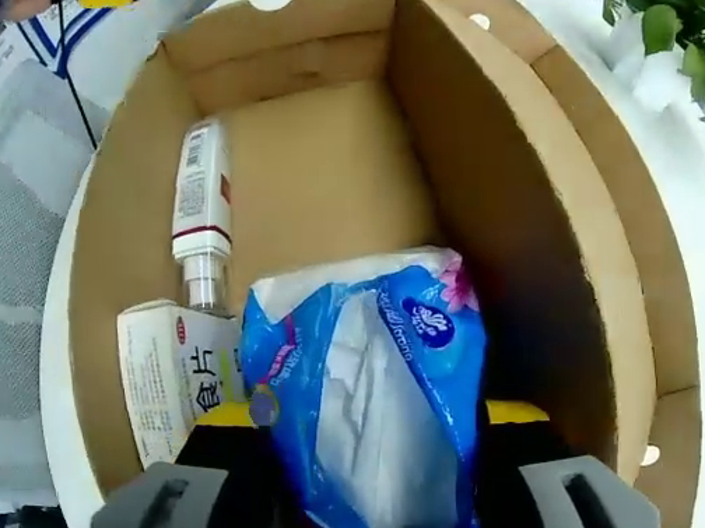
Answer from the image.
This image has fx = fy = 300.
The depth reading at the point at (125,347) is 0.081 m.
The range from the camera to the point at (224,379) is 0.106 m.
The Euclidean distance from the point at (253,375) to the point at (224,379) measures 0.021 m.
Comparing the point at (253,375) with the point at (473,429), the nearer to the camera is the point at (473,429).
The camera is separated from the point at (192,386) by 0.085 m.
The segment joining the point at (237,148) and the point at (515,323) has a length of 0.189 m.
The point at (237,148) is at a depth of 0.177 m.
